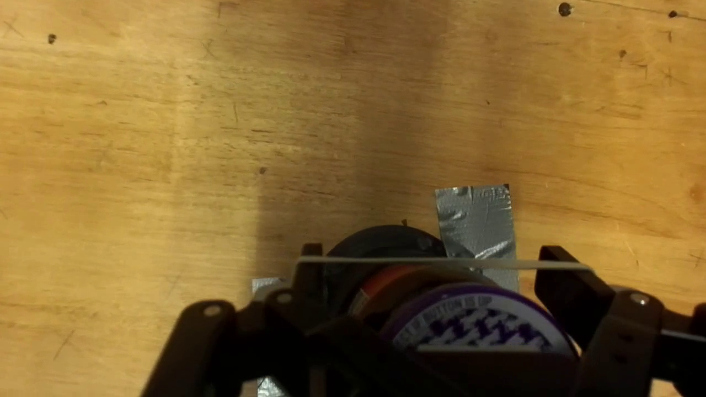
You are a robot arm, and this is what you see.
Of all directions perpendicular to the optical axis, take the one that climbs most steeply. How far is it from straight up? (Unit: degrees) 85 degrees
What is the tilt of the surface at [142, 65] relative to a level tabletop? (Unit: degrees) 0 degrees
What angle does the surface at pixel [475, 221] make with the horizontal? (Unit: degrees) 2 degrees
